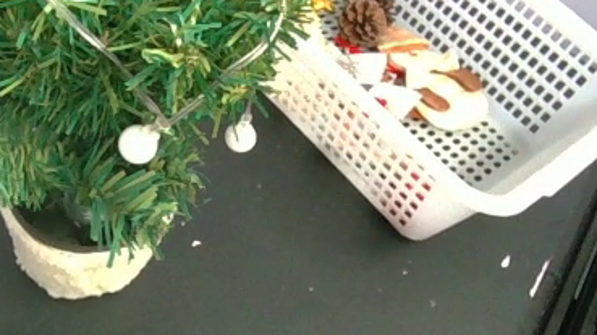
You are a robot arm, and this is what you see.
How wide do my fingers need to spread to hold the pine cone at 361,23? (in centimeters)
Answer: 4.0
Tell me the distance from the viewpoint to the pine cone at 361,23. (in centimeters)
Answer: 58.8
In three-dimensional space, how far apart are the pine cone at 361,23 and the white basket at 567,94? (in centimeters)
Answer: 19.1
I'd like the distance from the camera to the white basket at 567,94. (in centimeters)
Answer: 55.3
